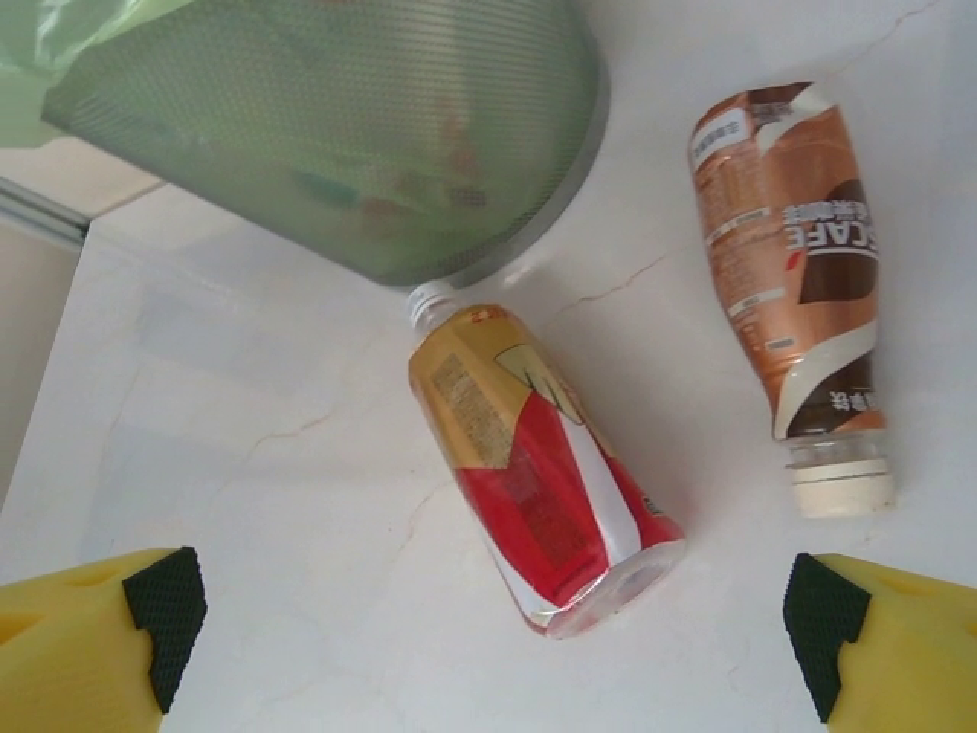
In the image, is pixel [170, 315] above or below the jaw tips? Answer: Pixel [170, 315] appears above the jaw tips in the image.
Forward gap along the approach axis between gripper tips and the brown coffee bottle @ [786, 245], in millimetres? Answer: Around 142 mm forward.
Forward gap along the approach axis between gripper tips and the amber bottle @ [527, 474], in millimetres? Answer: Around 118 mm forward.
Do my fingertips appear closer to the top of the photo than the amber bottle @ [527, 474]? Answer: No.
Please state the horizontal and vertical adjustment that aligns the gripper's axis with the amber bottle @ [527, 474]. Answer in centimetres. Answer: Go 1.3 cm right and 6.8 cm down.
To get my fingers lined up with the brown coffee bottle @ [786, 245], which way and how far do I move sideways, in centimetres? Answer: 10.5 cm right, more or less.
